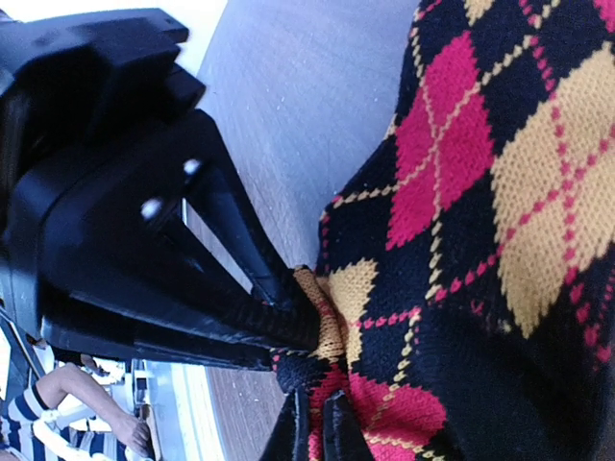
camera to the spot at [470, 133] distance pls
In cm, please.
6.4 centimetres
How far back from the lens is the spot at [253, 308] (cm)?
8.3 centimetres
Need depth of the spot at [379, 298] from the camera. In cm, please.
7.9 centimetres
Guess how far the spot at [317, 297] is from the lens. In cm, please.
10.4 centimetres
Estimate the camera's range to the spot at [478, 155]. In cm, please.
6.2 centimetres
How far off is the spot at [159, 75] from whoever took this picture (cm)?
7.2 centimetres
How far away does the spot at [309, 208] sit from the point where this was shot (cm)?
13.2 centimetres
